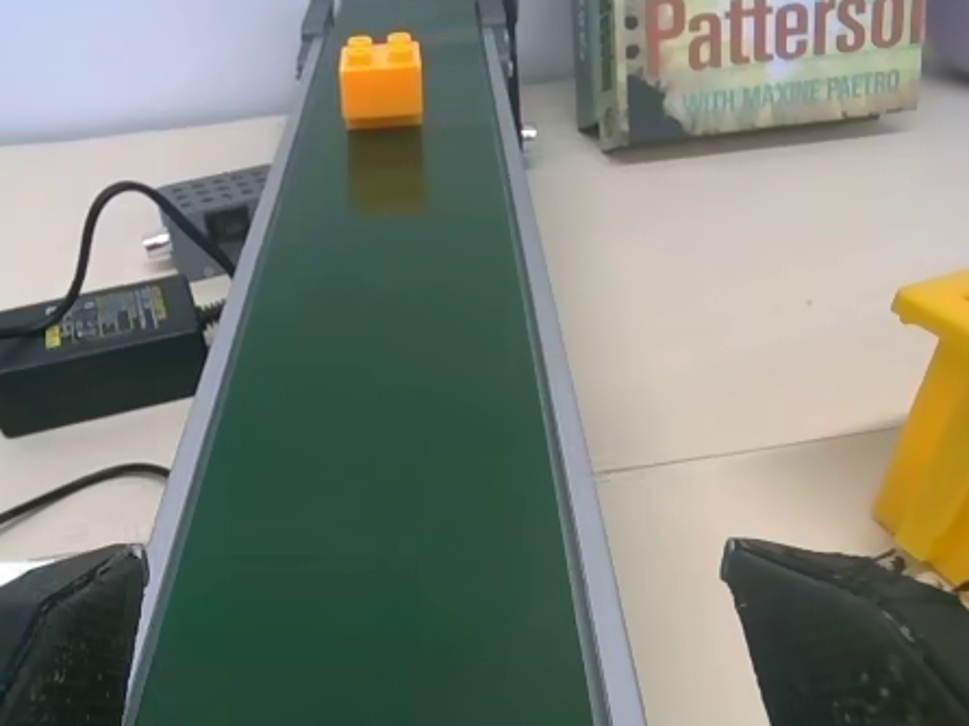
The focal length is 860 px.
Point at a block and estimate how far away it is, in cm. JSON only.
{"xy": [379, 74], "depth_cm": 35.3}
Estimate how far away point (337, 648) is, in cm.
16.2
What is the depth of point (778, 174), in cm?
45.2
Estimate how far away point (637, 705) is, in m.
0.147
